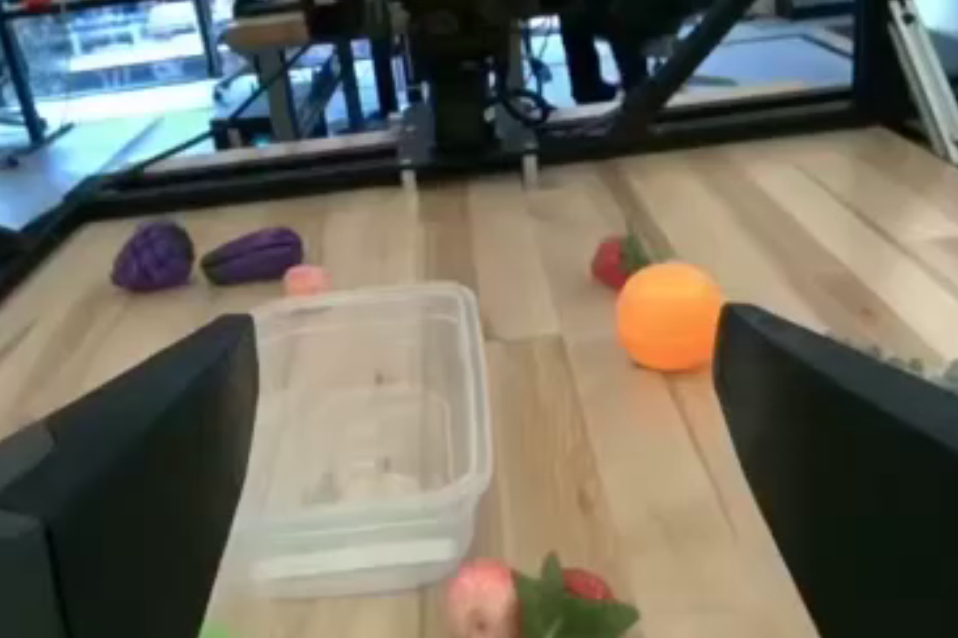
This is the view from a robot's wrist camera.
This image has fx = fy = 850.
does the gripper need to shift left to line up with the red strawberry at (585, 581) no
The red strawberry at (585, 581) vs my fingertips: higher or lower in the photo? lower
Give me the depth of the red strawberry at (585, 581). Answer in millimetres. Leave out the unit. 281
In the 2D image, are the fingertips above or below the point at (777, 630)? above
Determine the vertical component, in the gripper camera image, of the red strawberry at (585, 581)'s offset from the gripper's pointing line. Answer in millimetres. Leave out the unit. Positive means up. -160
